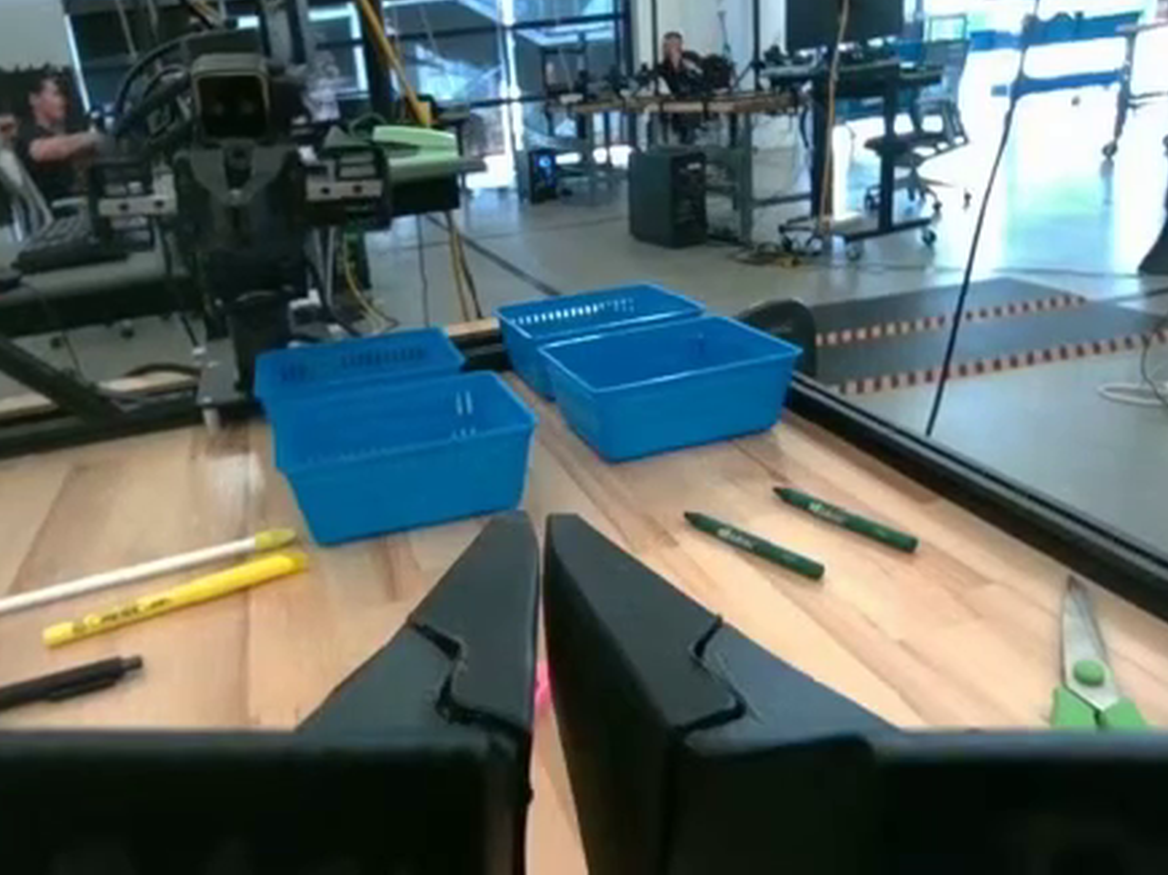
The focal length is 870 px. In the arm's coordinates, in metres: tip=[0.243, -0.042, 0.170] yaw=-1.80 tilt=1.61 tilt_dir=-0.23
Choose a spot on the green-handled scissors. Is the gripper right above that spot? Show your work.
Green-handled scissors: pixel (1088, 683)
Spot straight below the gripper: below the picture
Error right in the picture ≈ 0.213 m
Error up in the picture ≈ 0.186 m
Picture right, in the arm's axes = (cos(yaw), sin(yaw)) = (cos(-1.80), sin(-1.80)) = (-0.227, -0.974)
Picture up, in the arm's axes = (-sin(yaw), cos(yaw)) = (0.974, -0.227)
Move = error right · picture right + error up · picture up = 0.213 · (-0.227, -0.974) + 0.186 · (0.974, -0.227) = (0.133, -0.250) m
New position = tip + move = (0.243, -0.042) + (0.133, -0.250) = (0.376, -0.292) m
Length of the move = √(0.133² + (-0.250)²) = 0.283 m
Lined up (within 0.02 m)? 0.283 ≥ 0.02, so no
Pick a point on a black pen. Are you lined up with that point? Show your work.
Black pen: pixel (98, 675)
Spot straight below the gripper: below the picture
Error right in the picture ≈ -0.201 m
Error up in the picture ≈ 0.245 m
Picture right, in the arm's axes = (cos(yaw), sin(yaw)) = (cos(-1.80), sin(-1.80)) = (-0.227, -0.974)
Picture up, in the arm's axes = (-sin(yaw), cos(yaw)) = (0.974, -0.227)
Move = error right · picture right + error up · picture up = -0.201 · (-0.227, -0.974) + 0.245 · (0.974, -0.227) = (0.284, 0.140) m
New position = tip + move = (0.243, -0.042) + (0.284, 0.140) = (0.527, 0.098) m
Length of the move = √(0.284² + 0.140²) = 0.317 m
Lined up (within 0.02 m)? 0.317 ≥ 0.02, so no
